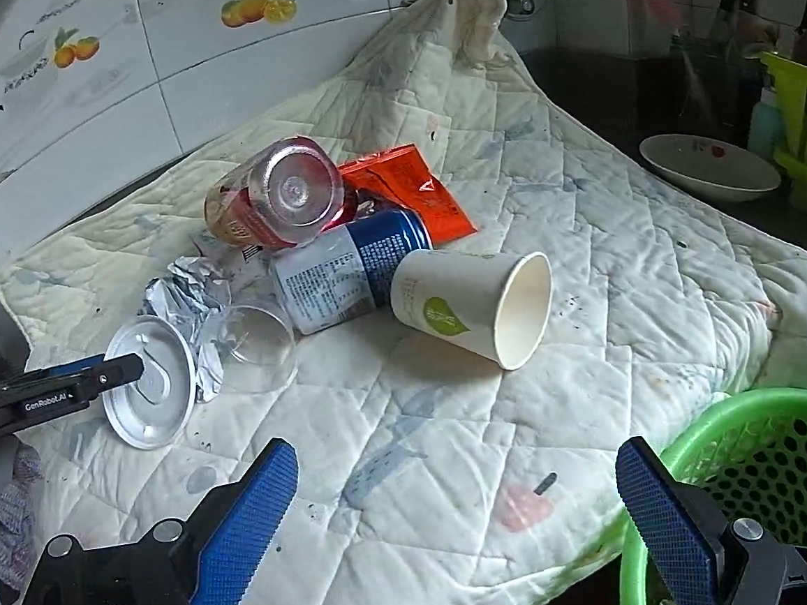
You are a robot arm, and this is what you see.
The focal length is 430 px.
1. Two claims: the paper cup at (x=487, y=305) is to the left of the blue-and-white can at (x=332, y=280), or the paper cup at (x=487, y=305) is to the right of the blue-and-white can at (x=332, y=280), from the camera's view. Which direction appears in the false claim: left or right?
A: left
B: right
A: left
2. Which way in the image would the blue-and-white can at (x=332, y=280) need to slide to cover the paper cup at (x=487, y=305), right or left?
A: left
B: right
B: right
3. If you cropped rows off the top of the photo one at a time, which of the orange wrapper at (x=398, y=173) or the paper cup at (x=487, y=305) would disappear first?
A: the orange wrapper
B: the paper cup
A: the orange wrapper
4. If the photo were rotated a quarter turn clockwise, would the white dish at (x=716, y=170) end up nearer the bottom or top?
A: top
B: bottom
B: bottom
5. Does the orange wrapper at (x=398, y=173) fail to be farther from the camera than the paper cup at (x=487, y=305)?
A: yes
B: no
B: no
